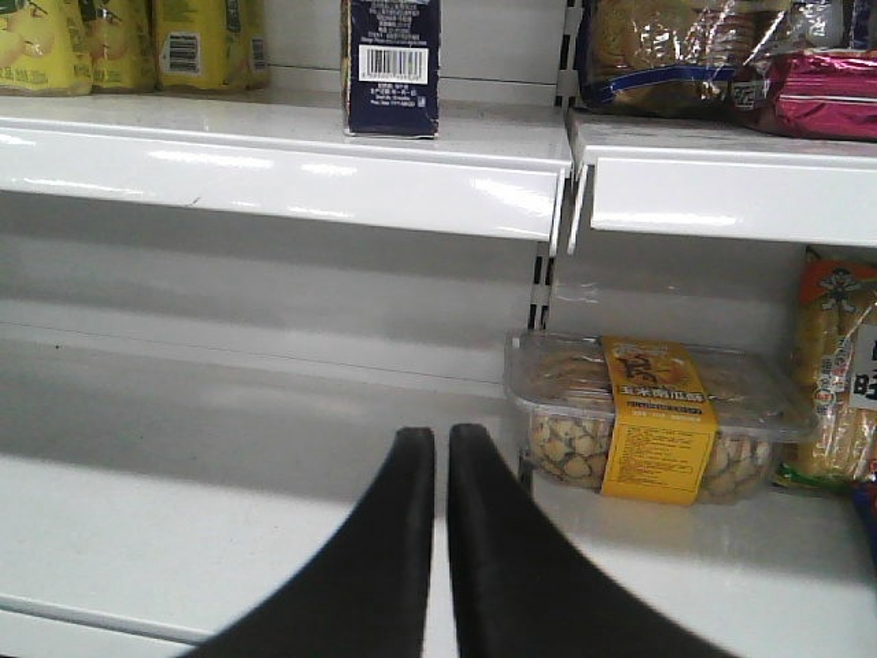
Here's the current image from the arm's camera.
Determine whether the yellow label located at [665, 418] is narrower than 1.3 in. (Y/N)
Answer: N
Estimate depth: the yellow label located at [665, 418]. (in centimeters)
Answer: 50.9
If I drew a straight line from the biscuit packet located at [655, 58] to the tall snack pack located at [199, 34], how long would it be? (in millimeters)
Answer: 328
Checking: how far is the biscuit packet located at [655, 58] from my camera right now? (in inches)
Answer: 18.8
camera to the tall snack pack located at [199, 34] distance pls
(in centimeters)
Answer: 50.1
